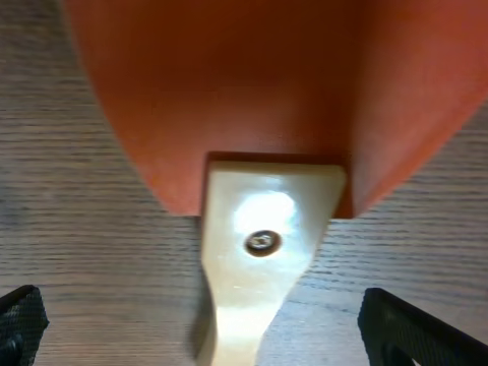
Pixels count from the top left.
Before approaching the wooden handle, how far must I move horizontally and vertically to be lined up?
right: 1.9 cm, then up: 3.1 cm
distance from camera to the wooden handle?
around 8.5 cm
